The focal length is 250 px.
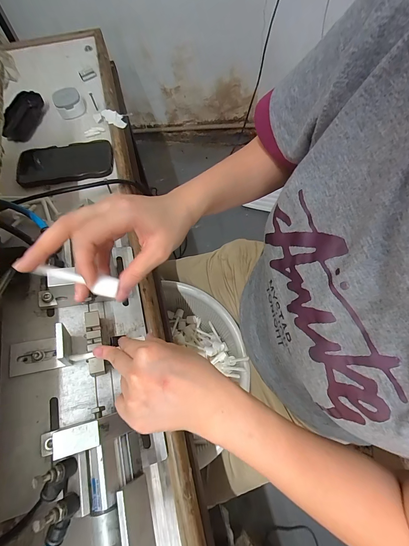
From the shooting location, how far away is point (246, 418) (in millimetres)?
210

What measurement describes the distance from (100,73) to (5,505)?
776mm

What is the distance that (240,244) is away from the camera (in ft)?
1.850

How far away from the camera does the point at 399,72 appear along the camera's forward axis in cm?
16.2

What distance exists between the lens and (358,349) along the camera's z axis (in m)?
0.186

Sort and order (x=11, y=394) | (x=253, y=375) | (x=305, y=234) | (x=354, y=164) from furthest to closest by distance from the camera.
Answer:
(x=253, y=375)
(x=11, y=394)
(x=305, y=234)
(x=354, y=164)

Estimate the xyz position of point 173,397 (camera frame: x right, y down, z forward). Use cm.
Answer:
(-2.6, 10.3, 20.8)

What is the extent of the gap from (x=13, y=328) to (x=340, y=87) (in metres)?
0.397

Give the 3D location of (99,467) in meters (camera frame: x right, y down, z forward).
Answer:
(-0.091, 0.168, 0.215)

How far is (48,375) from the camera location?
0.929ft

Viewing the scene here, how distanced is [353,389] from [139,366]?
0.166 m

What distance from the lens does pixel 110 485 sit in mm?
214

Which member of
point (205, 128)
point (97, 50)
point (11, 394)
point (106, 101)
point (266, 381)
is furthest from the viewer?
point (205, 128)

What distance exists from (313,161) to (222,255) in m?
0.338

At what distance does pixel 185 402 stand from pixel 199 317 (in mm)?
420

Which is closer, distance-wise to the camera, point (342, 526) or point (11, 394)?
point (342, 526)

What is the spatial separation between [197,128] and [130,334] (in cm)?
143.8

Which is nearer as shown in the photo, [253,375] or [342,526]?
[342,526]

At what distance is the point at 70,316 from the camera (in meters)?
0.320

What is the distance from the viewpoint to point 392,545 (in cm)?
19.3

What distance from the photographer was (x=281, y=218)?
9.84 inches

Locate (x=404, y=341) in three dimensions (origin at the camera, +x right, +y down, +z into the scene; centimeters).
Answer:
(13.0, 4.5, 16.5)

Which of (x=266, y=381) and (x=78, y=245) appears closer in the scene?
(x=78, y=245)
